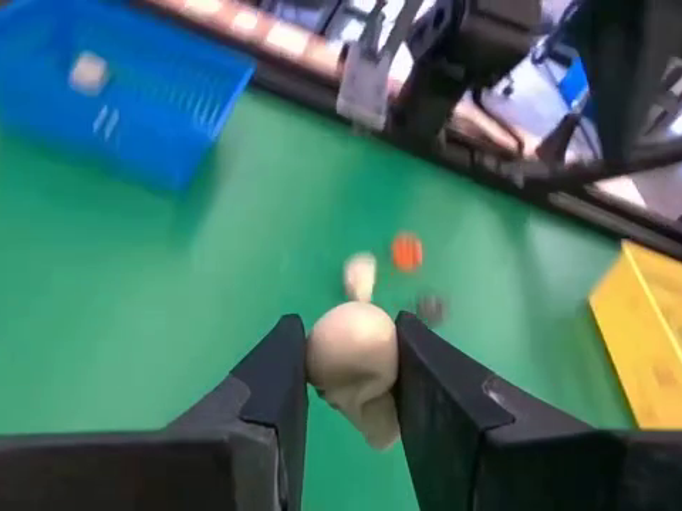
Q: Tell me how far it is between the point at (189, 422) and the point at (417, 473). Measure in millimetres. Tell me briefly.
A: About 48 millimetres.
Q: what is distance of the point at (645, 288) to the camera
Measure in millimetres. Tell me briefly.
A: Approximately 356 millimetres.
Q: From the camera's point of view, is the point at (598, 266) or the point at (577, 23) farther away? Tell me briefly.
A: That's the point at (598, 266).
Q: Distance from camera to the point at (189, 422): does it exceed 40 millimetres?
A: Yes.
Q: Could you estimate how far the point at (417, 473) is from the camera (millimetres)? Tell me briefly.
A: Its depth is about 88 millimetres.
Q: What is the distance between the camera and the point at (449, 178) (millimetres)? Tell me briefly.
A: Its depth is about 469 millimetres.
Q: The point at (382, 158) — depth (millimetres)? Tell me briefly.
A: The depth is 442 millimetres.
